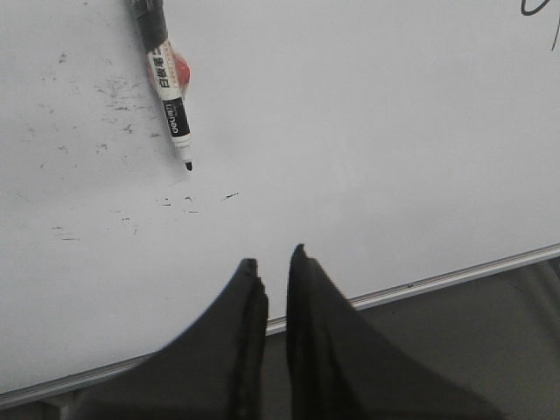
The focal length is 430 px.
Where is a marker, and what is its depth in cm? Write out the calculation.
Pixel: (144, 19)
Endpoints: (154, 86), (179, 79)
Apparent size = √((179 − 154)² + (86 − 79)²) = 26 px
True size ≈ 1.8 cm
Distance from the camera = focal length × true size / apparent size = 430 × 1.8 / 26 = 29.8 cm
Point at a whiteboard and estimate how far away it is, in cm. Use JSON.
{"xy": [380, 135], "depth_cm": 38.5}
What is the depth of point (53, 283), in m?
0.372
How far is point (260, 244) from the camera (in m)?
0.404
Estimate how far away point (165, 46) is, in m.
0.294
